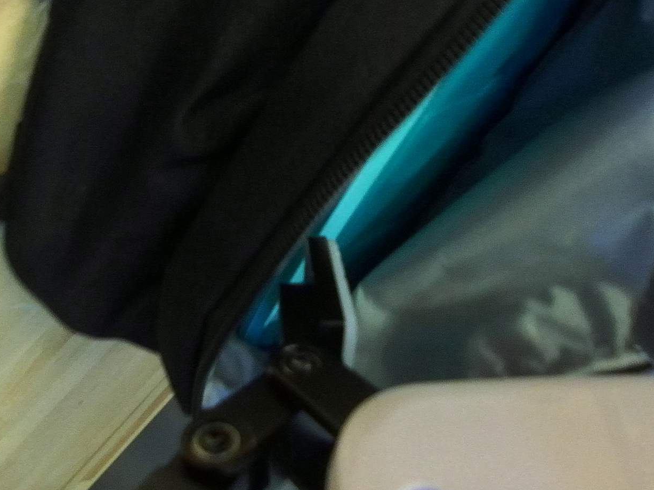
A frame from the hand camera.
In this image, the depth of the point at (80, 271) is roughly 227 millimeters.
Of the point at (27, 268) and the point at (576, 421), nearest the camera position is the point at (576, 421).
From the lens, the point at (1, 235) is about 225 millimeters away.
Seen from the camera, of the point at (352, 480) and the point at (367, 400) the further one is the point at (367, 400).
